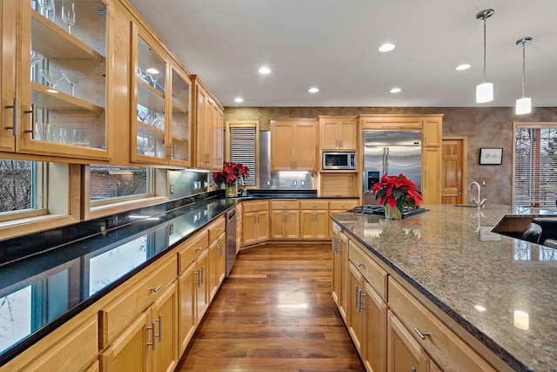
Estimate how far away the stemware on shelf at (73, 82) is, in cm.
138.8
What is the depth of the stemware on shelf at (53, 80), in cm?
126.3
